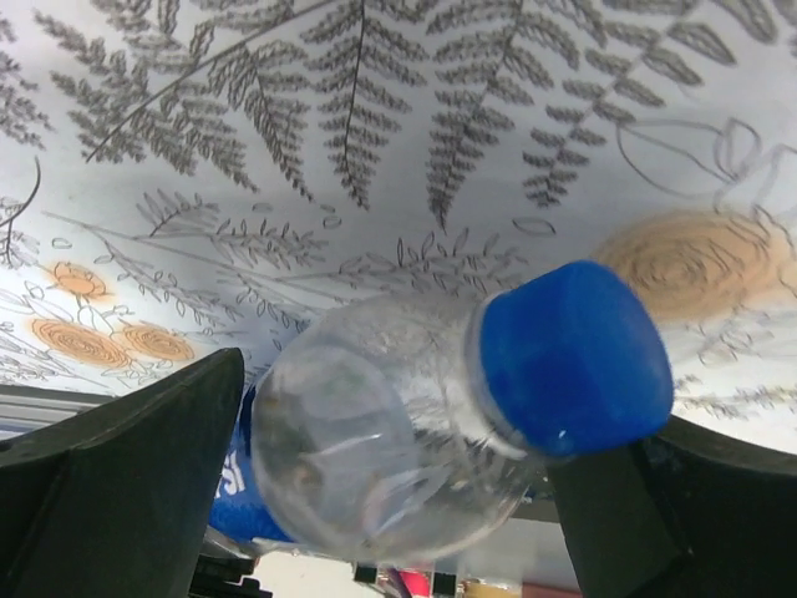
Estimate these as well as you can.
[request] Compute the position of the bottle relative to the camera in cm. Axis convention: x forward, y right, z up.
[reply] (9.3, 0.4, -2.2)
